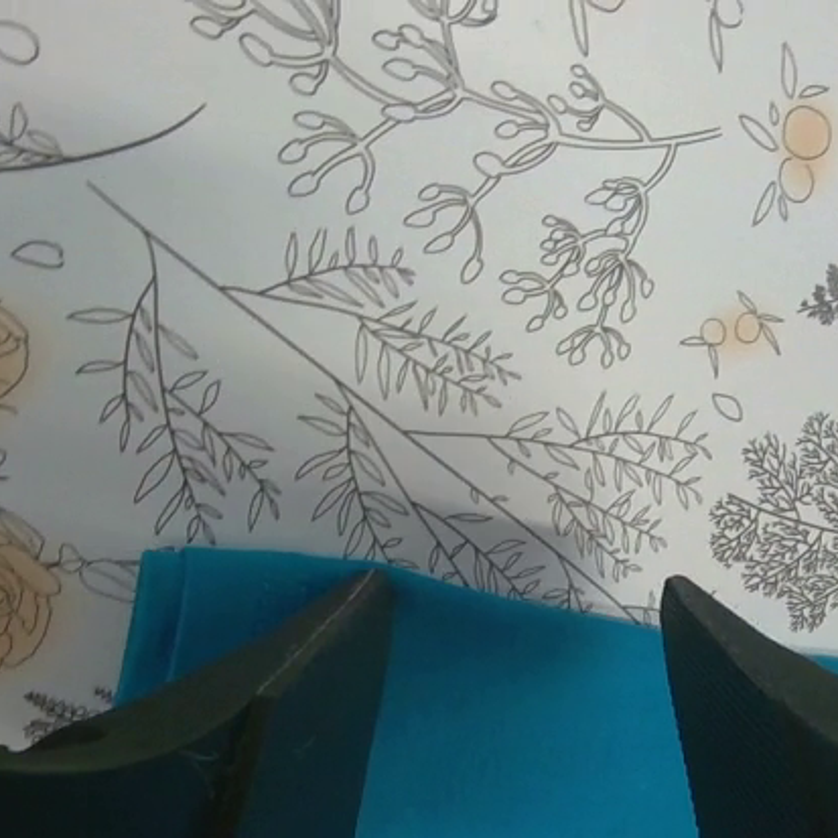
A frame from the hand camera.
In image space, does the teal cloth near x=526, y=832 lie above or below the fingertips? below
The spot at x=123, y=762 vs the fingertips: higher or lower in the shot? lower
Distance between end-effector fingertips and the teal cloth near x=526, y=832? roughly 6.2 cm
